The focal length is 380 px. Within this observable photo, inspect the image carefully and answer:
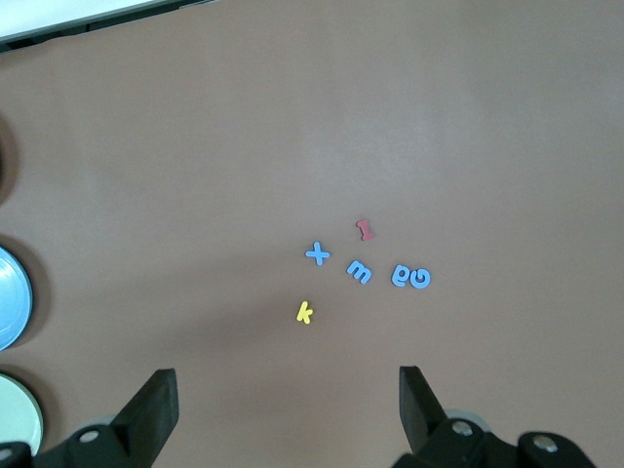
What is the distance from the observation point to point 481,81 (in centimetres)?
56.8

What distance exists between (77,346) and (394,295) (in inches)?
21.06

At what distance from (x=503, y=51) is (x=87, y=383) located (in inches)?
33.77

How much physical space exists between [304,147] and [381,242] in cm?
19.1

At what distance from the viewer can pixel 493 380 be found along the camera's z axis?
2.030ft

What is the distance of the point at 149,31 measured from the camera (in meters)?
0.570

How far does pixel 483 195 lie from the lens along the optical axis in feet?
1.925

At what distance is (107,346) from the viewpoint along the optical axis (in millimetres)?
627

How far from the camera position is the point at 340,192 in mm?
592

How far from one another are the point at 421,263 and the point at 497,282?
12.6 centimetres

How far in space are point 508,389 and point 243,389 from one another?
0.441 metres

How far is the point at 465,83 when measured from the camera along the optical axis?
0.569m

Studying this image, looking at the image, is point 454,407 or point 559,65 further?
point 454,407

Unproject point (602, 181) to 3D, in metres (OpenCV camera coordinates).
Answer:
(0.447, -0.083, 0.580)

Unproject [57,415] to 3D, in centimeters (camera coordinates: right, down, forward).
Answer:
(-44.2, 31.0, 64.2)

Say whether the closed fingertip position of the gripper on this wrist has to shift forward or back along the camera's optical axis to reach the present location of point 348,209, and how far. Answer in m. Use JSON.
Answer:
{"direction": "forward", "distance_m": 0.430}

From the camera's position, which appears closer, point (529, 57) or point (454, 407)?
point (529, 57)

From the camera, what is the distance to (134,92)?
581 mm

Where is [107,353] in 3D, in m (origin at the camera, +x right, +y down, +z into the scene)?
(-0.347, 0.198, 0.628)

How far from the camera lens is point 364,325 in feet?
2.014

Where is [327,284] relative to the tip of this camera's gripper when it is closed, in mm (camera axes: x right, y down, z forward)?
(32, 18, 444)

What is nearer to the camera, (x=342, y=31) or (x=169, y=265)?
(x=342, y=31)

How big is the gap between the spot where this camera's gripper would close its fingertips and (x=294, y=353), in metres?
0.477

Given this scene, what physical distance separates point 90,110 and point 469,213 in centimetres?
61.5

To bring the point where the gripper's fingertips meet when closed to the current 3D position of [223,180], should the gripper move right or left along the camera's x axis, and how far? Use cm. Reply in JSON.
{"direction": "left", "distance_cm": 13.1}
